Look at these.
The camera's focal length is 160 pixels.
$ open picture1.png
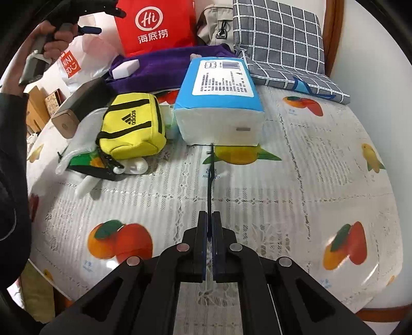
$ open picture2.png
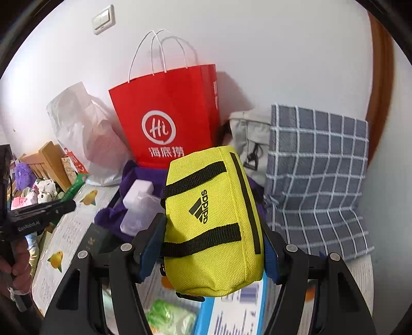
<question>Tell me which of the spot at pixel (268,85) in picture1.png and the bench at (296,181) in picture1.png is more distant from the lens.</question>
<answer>the spot at pixel (268,85) in picture1.png</answer>
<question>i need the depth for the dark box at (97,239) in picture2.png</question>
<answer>23.5 centimetres</answer>
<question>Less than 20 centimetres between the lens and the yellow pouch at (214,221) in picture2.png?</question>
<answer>yes</answer>
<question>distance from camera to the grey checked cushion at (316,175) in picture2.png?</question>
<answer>25.9 centimetres</answer>
